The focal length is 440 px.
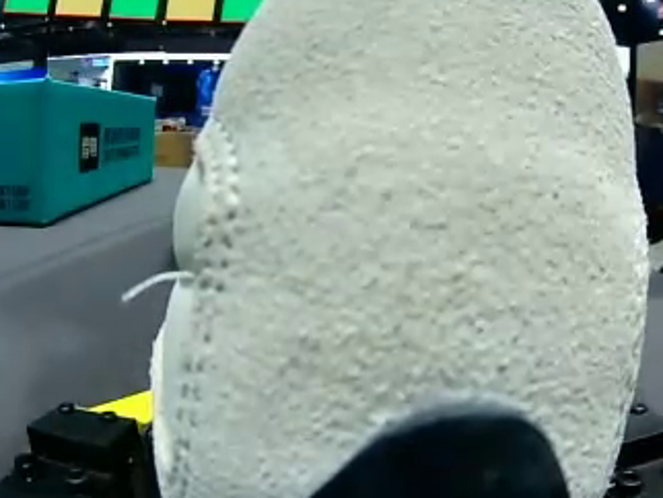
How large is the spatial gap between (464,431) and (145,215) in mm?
467

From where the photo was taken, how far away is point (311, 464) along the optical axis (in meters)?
0.045

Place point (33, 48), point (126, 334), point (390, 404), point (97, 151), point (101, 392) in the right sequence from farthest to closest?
point (33, 48)
point (97, 151)
point (126, 334)
point (101, 392)
point (390, 404)

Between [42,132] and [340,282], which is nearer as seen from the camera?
[340,282]

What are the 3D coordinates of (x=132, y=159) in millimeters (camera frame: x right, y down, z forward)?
(-295, -128, 587)

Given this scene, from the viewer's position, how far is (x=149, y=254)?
31.5 centimetres

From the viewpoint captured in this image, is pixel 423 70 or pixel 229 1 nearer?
pixel 423 70

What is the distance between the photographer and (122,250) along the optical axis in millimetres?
321

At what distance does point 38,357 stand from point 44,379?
0.020 metres

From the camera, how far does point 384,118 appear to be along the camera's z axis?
4.8 cm

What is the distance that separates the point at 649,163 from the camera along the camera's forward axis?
3498mm

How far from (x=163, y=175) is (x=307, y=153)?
2.583ft

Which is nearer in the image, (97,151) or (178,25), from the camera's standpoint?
(97,151)

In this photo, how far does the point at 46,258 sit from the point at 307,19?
31.5 centimetres

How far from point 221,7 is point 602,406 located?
5.332 m

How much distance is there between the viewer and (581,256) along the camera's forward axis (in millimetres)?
46

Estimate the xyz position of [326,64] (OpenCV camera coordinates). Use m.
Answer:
(-0.001, -0.022, 0.050)

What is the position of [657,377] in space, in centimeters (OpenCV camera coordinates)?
(16.0, 6.7, 16.6)

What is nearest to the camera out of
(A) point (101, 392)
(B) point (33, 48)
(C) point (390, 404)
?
(C) point (390, 404)

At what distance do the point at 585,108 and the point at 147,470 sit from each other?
97 mm

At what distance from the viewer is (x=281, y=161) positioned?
0.161 ft

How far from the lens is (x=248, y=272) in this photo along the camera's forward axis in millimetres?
48

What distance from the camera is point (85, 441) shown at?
0.211 ft
